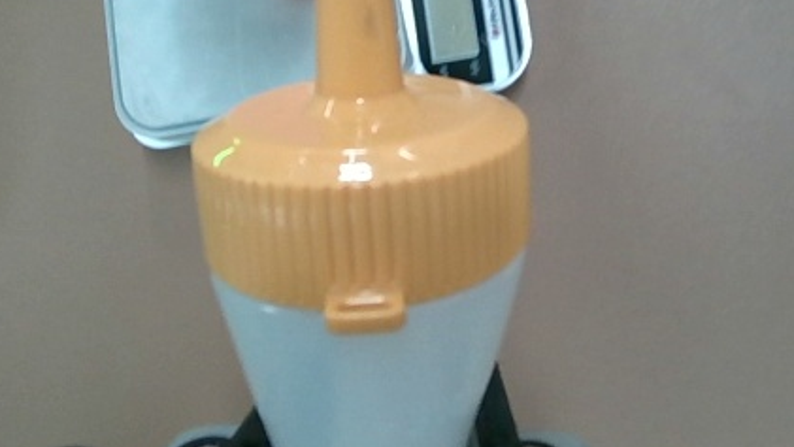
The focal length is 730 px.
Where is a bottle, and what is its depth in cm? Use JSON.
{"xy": [361, 191], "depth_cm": 8.9}
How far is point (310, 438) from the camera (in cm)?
11.0
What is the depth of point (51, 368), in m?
0.389
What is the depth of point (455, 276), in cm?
9.7
